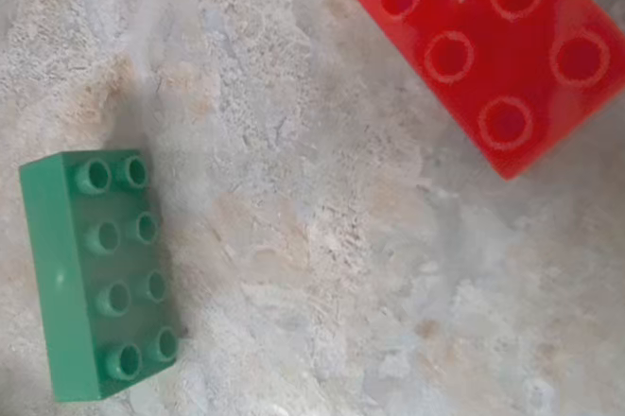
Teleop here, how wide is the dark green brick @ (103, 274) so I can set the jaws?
3.5 centimetres
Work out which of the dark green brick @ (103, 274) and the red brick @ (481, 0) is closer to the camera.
the red brick
